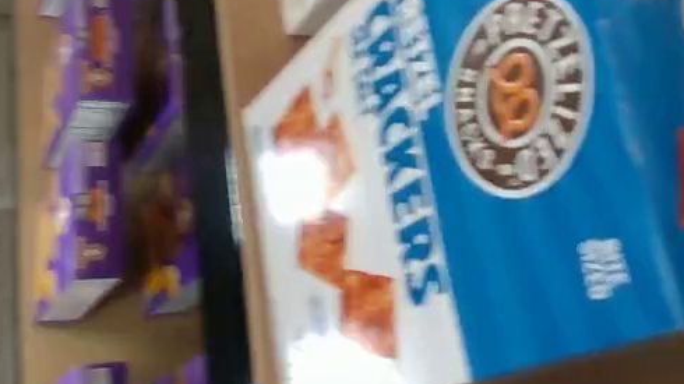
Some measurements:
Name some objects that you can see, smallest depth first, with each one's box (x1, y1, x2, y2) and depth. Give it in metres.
- purple box: [36, 141, 126, 323], 0.778 m
- purple box: [134, 159, 201, 316], 0.941 m

